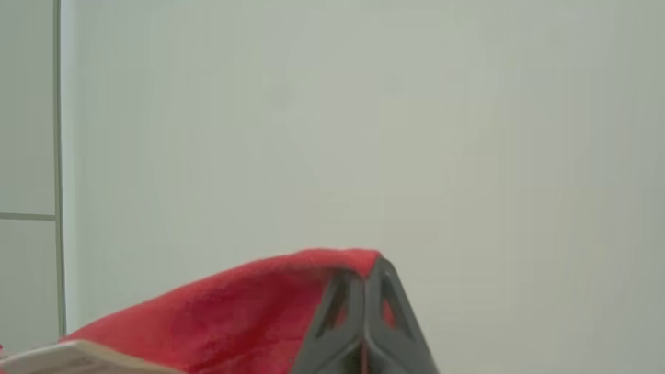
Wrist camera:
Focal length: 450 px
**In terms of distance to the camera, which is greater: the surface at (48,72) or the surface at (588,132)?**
surface at (48,72)

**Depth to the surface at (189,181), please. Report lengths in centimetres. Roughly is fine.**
64

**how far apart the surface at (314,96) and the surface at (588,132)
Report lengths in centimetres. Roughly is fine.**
31

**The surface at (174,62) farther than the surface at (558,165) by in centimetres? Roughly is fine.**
20

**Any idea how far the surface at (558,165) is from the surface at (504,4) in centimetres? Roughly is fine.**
18

